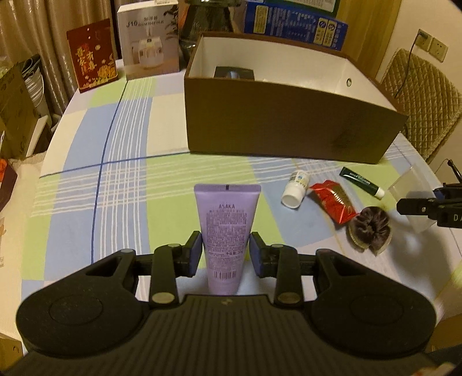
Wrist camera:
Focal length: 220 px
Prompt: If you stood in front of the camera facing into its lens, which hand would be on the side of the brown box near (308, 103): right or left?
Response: left

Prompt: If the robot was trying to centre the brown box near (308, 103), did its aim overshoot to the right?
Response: no

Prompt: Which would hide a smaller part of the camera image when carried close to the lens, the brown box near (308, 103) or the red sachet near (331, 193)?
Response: the red sachet

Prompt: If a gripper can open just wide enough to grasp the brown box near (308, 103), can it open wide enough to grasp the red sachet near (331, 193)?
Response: yes

